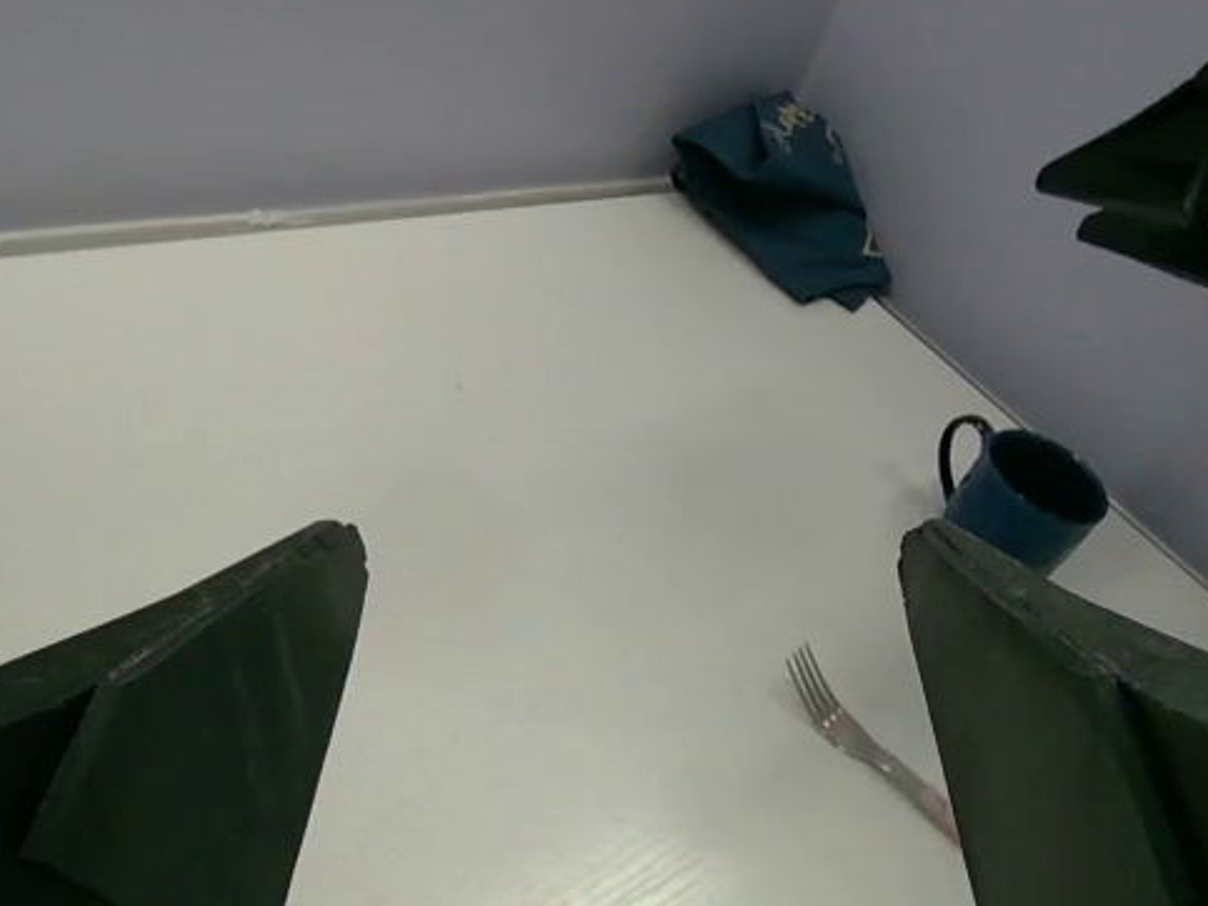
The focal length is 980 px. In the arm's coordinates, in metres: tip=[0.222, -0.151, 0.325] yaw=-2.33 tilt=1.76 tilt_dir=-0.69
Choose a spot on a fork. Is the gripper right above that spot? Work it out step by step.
Fork: at (839, 727)
Spot straight below the gripper: below the image
Gap right in the image ~ 0.211 m
Gap up in the image ~ 0.209 m
Image right, in the arm's axes = (cos(yaw), sin(yaw)) = (cos(-2.33), sin(-2.33)) = (-0.688, -0.725)
Image up, in the arm's axes = (-sin(yaw), cos(yaw)) = (0.725, -0.688)
Move = gap right * image right + gap up * image up = 0.211 * (-0.688, -0.725) + 0.209 * (0.725, -0.688) = (0.006, -0.297) m
New position = tip + move = (0.222, -0.151) + (0.006, -0.297) = (0.228, -0.448) m
Distance to move = sqrt(0.006**2 + (-0.297)**2) = 0.297 m
Lined up (within 0.02 m)? 0.297 >= 0.02, so no
